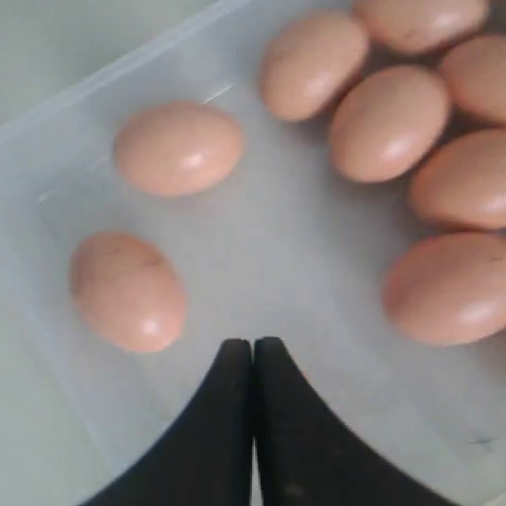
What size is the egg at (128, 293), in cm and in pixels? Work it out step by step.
Actual size ≈ 6.0 cm
Edges: (79, 244), (175, 340)
Size in pixels = √((175 − 79)² + (340 − 244)²) = 136 px
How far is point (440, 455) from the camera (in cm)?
23.0
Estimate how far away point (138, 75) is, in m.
0.254
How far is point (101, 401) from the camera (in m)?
0.238
